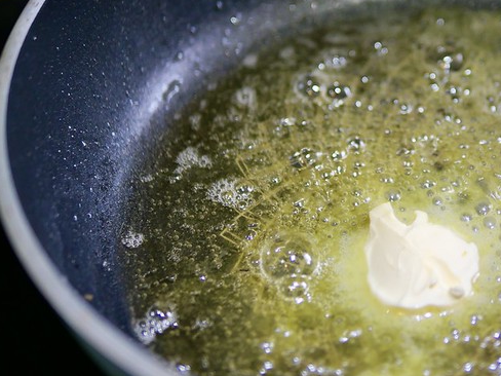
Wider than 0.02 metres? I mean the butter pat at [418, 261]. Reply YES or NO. YES
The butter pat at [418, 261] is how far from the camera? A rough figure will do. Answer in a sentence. Measured from the camera, the butter pat at [418, 261] is 0.36 metres away.
